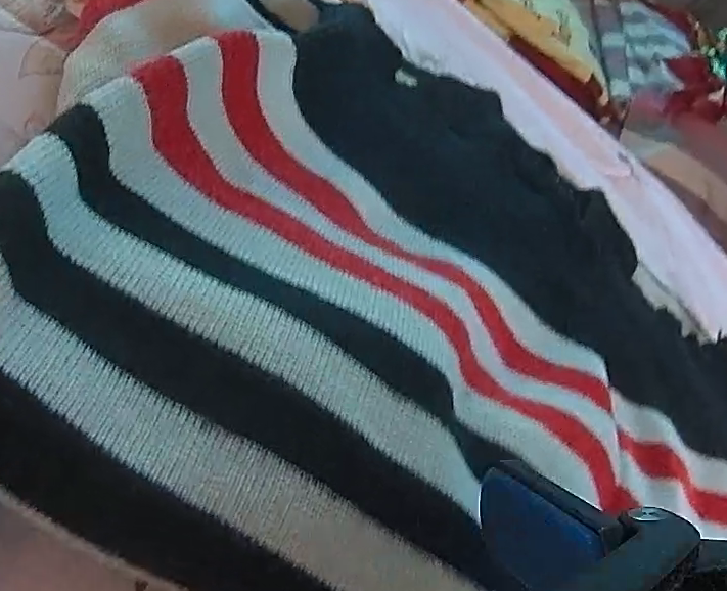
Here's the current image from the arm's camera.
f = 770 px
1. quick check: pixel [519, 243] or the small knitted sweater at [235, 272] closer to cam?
The small knitted sweater at [235, 272].
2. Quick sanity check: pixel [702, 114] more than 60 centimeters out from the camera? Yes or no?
Yes.
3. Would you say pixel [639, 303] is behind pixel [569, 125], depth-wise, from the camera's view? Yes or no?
No.
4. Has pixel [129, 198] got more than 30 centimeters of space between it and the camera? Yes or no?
No.
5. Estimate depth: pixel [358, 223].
24.0 centimeters.
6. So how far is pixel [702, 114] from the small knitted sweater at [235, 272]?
140.1 centimeters.
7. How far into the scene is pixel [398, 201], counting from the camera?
26.5 centimeters.
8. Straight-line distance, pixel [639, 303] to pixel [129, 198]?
30.2 centimeters.
